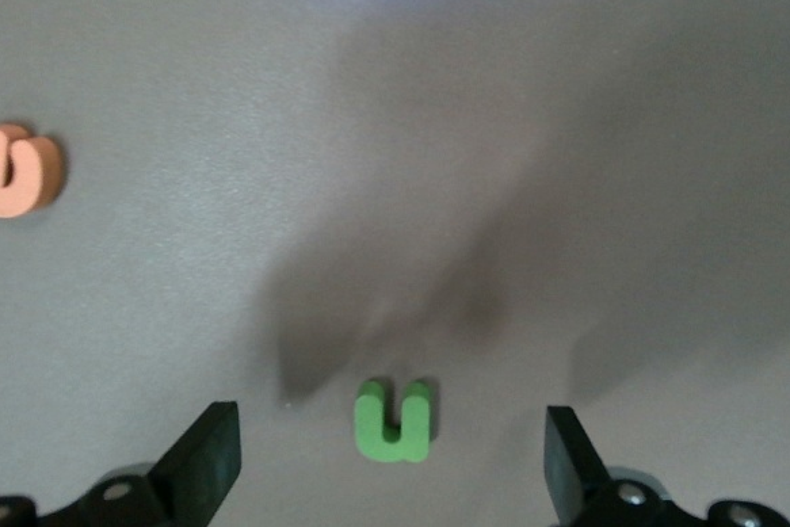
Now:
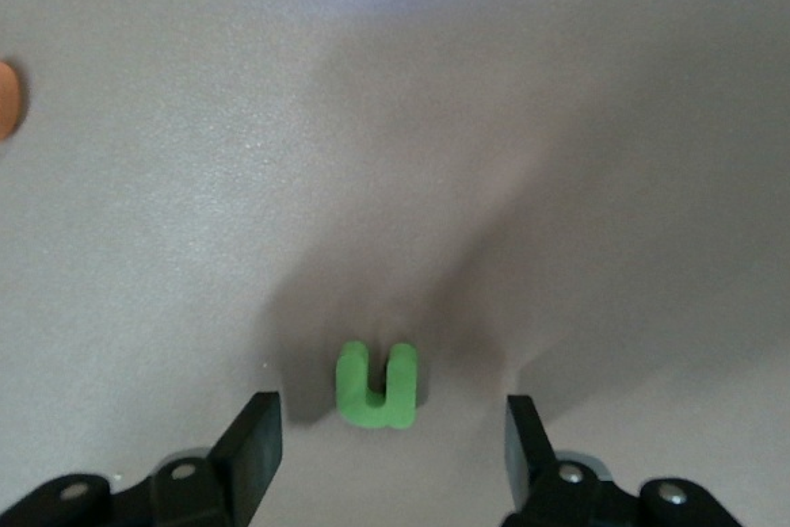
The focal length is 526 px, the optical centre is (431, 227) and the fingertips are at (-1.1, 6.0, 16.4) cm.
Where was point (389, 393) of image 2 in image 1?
[404, 429]
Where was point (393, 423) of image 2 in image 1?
[410, 457]
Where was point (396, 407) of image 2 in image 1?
[411, 443]
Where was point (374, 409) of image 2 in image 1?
[391, 445]
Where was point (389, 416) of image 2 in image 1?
[405, 450]
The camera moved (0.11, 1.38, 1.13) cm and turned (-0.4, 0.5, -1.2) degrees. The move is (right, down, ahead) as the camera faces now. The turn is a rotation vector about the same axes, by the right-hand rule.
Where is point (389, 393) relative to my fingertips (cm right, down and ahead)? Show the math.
Match in image 1: (404, 429)
Lens distortion: small
Corrected for the turn = (404, 429) rotated by (0.4, -0.5, 1.2) degrees = (395, 424)
Disparity in y = 424 - 393 = 31 px
Pixels from centre = 424 - 227 = 197 px
Depth = (focal length · move down - pixels from centre · move ahead) / disparity = (526 · 1.38 - 197 · 1.13) / 31 = (725.88 - 222.61) / 31 = 503.27 / 31 = 16.2 cm
Right of the camera = (x - centre x) · depth / focal length = (389 - 431) · 16.2 / 526 = -1.3 cm
Down from the camera = (y - centre y) · depth / focal length = (393 - 227) · 16.2 / 526 = 5.1 cm
Offset = (right, down, depth) - fingertips = (-1.3, 5.1, 16.2) - (-1.1, 6.0, 16.4) = (-0.2, -0.9, -0.2) cm
Would closing now pinch that exact spot? yes
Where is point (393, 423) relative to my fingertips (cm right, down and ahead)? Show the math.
Match in image 1: (410, 457)
Lens distortion: small
Corrected for the turn = (410, 457) rotated by (0.4, -0.5, 1.2) degrees = (401, 452)
Disparity in y = 452 - 423 = 29 px
Pixels from centre = 452 - 227 = 225 px
Depth = (focal length · move down - pixels from centre · move ahead) / disparity = (526 · 1.38 - 225 · 1.13) / 29 = (725.88 - 254.25) / 29 = 471.63 / 29 = 16.3 cm
Right of the camera = (x - centre x) · depth / focal length = (393 - 431) · 16.3 / 526 = -1.2 cm
Down from the camera = (y - centre y) · depth / focal length = (423 - 227) · 16.3 / 526 = 6.1 cm
Offset = (right, down, depth) - fingertips = (-1.2, 6.1, 16.3) - (-1.1, 6.0, 16.4) = (-0.1, 0.1, -0.1) cm
Would closing now pinch that exact spot? yes
